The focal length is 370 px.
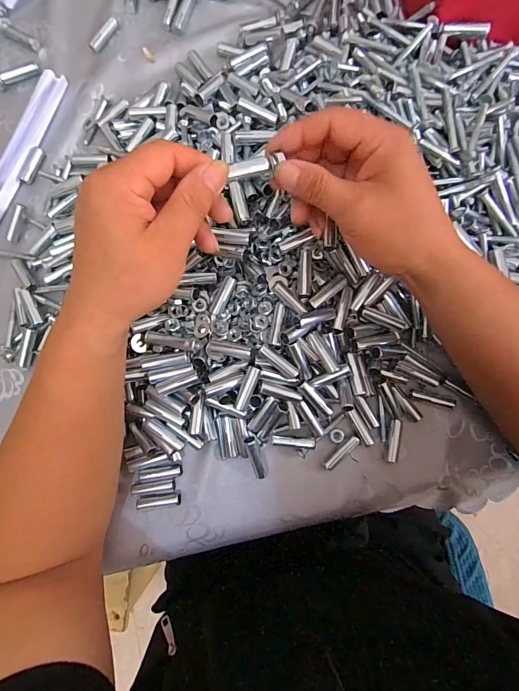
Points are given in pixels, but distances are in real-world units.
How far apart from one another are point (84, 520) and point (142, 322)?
0.543 ft

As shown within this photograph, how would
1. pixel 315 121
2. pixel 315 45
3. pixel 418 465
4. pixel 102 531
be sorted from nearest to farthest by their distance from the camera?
pixel 315 121 < pixel 102 531 < pixel 418 465 < pixel 315 45

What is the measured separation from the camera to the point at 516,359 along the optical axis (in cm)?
25.6

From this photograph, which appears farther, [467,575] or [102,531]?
[467,575]

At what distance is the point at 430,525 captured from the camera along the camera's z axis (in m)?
0.500

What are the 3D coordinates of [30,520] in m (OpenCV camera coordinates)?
(-0.148, 0.113, 0.237)

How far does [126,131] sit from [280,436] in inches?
13.45

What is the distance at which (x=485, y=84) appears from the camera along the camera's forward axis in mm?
328

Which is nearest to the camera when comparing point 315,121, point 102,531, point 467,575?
point 315,121

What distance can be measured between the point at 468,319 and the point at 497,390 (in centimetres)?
7.2

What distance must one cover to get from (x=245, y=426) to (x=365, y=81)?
336 millimetres

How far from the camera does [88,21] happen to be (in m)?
0.412

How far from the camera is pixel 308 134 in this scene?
24.0 cm

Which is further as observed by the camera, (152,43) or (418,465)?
(152,43)

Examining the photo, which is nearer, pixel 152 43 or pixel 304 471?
pixel 304 471

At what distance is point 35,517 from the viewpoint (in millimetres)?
238

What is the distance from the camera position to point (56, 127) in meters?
0.395

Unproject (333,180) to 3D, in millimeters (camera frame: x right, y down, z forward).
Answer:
(48, -108, 238)

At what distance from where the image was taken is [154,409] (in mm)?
325

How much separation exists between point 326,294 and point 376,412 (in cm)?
12.1

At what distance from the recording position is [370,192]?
0.752 ft

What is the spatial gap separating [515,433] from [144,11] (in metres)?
0.568

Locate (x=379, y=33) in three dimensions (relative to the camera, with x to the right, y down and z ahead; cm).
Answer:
(11.5, -29.9, 35.0)
